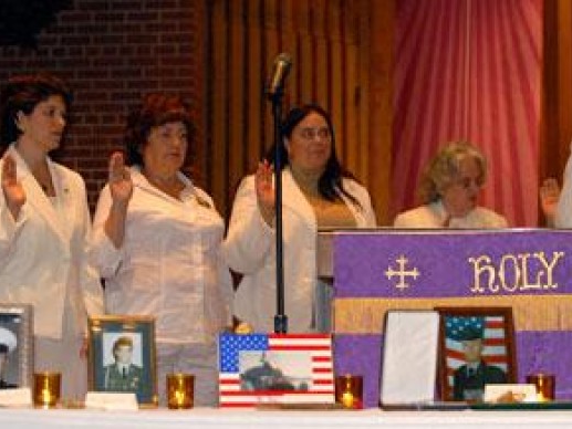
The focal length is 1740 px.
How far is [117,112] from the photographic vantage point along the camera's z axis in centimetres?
970

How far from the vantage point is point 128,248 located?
5934 mm

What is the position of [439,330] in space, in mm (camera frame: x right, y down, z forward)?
(343, 258, 3894)

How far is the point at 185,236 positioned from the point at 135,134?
1.41 feet

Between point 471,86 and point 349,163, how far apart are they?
37.6 inches

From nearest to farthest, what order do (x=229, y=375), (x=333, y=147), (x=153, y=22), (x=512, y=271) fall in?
(x=229, y=375) < (x=512, y=271) < (x=333, y=147) < (x=153, y=22)

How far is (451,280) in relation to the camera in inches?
191

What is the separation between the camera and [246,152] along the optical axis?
33.0 feet

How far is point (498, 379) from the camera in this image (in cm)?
433

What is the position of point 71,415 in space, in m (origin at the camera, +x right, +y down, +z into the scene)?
(-0.43, 0.41, 3.52)

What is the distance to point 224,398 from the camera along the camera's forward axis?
386 centimetres

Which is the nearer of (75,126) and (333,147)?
(333,147)

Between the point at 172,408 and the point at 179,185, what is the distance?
2.46 meters

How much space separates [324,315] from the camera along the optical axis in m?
5.55

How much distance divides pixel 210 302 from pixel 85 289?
1.49 ft

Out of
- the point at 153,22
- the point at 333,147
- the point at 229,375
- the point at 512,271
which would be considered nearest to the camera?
the point at 229,375

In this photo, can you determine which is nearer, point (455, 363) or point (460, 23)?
point (455, 363)

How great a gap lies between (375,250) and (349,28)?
6148 millimetres

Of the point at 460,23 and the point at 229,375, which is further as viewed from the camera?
the point at 460,23

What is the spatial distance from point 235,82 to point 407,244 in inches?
206

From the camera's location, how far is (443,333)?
4.31 m

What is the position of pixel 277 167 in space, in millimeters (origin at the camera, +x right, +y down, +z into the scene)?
(-25, -133, 4922)

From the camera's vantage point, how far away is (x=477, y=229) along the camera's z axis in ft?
16.1
